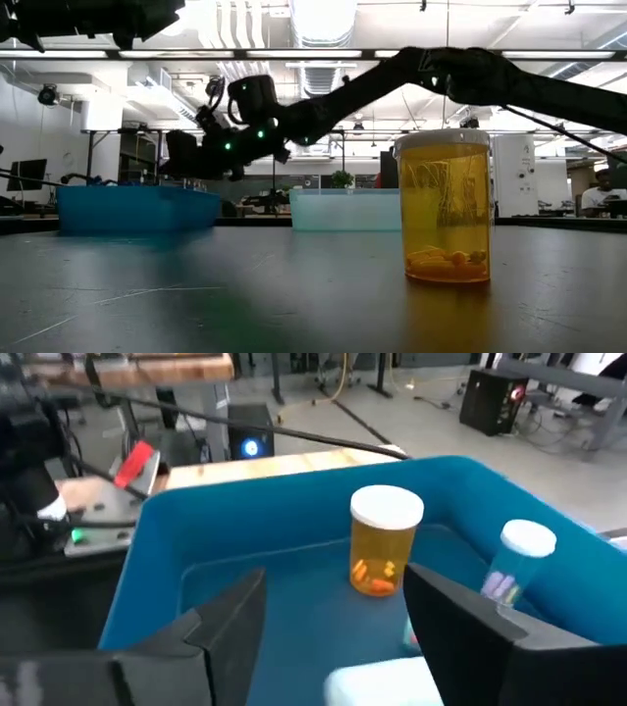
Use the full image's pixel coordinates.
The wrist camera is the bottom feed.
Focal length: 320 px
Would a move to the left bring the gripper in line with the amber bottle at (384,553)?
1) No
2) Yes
1

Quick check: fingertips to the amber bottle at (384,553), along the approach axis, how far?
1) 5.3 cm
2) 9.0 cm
2

